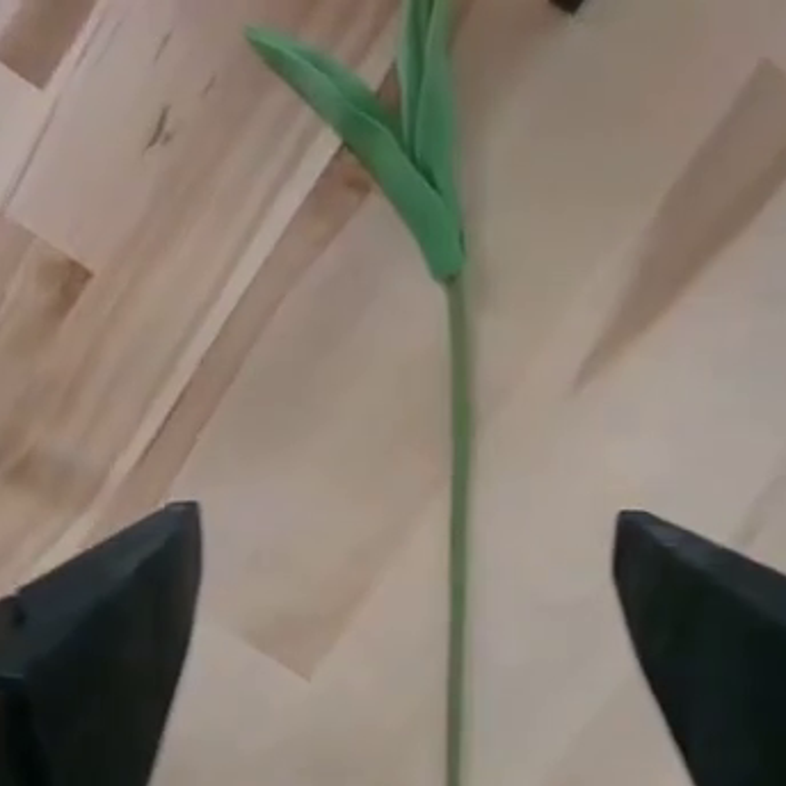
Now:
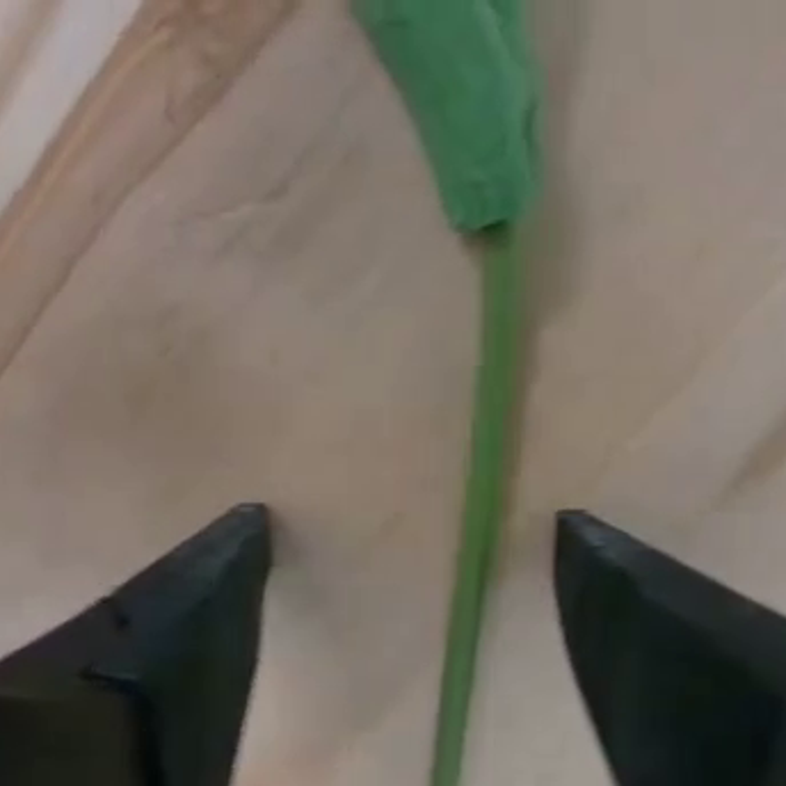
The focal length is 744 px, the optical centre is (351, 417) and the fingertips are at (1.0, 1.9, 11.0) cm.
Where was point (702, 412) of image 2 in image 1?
[554, 348]
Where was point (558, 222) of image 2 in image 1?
[478, 273]
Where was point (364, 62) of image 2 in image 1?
[394, 217]
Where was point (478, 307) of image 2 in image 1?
[449, 309]
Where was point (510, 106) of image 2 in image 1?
[452, 230]
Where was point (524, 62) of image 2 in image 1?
[457, 214]
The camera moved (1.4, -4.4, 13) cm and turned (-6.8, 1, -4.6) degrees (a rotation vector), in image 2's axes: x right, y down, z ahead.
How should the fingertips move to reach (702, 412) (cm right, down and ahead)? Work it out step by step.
Same point in image 1: (554, 348)
Lens distortion: small
With the camera's turn undone = (554, 348) rotated by (6.8, -1, 4.6) degrees = (552, 275)
Shift in x = 552 - 702 = -150 px
Pixels from centre = 552 - 351 = 201 px
Depth = (focal length * move right - pixels from centre * move ahead) / shift = (744 * 1.4 - 201 * 13) / (-150) = (1041.6 - 2613) / (-150) = -1571.4 / (-150) = 10.5 cm
Right of the camera = (x - centre x) * depth / focal length = (702 - 351) * 10.5 / 744 = 5.0 cm
Down from the camera = (y - centre y) * depth / focal length = (412 - 417) * 10.5 / 744 = -0.1 cm
Offset = (right, down, depth) - fingertips = (5.0, -0.1, 10.5) - (1.0, 1.9, 11.0) = (4.0, -2.0, -0.5) cm
Between the fingers? no
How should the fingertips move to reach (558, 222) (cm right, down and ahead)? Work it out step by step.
Same point in image 1: (478, 273)
Lens distortion: small
With the camera's turn undone = (478, 273) rotated by (6.8, -1, 4.6) degrees = (483, 190)
Shift in x = 483 - 558 = -75 px
Pixels from centre = 483 - 351 = 132 px
Depth = (focal length * move right - pixels from centre * move ahead) / shift = (744 * 1.4 - 132 * 13) / (-75) = (1041.6 - 1716) / (-75) = -674.4 / (-75) = 9.0 cm
Right of the camera = (x - centre x) * depth / focal length = (558 - 351) * 9.0 / 744 = 2.5 cm
Down from the camera = (y - centre y) * depth / focal length = (222 - 417) * 9.0 / 744 = -2.4 cm
Offset = (right, down, depth) - fingertips = (2.5, -2.4, 9.0) - (1.0, 1.9, 11.0) = (1.5, -4.3, -2.0) cm
Between the fingers? no
